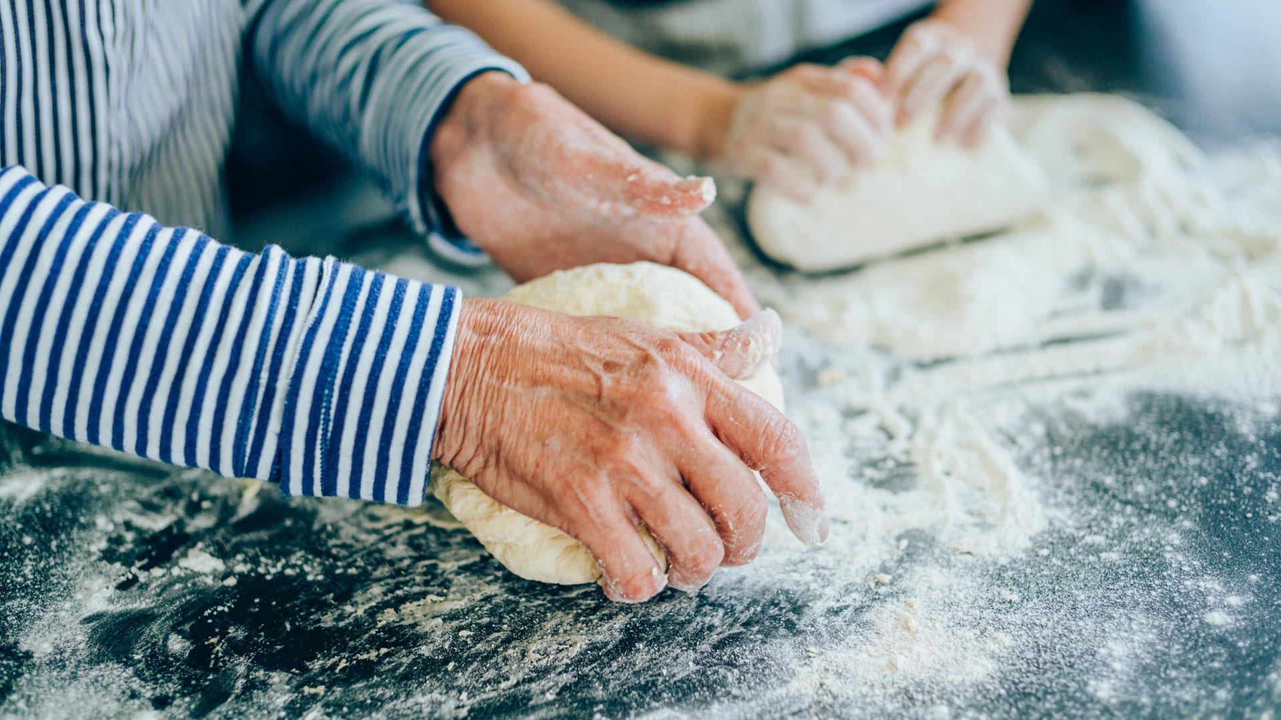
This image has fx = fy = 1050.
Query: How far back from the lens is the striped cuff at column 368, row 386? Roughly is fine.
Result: 438 mm.
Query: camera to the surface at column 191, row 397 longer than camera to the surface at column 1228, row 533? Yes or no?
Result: No.
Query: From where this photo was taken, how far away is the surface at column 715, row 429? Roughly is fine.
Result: 466 mm.
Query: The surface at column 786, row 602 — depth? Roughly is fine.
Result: 492 mm.
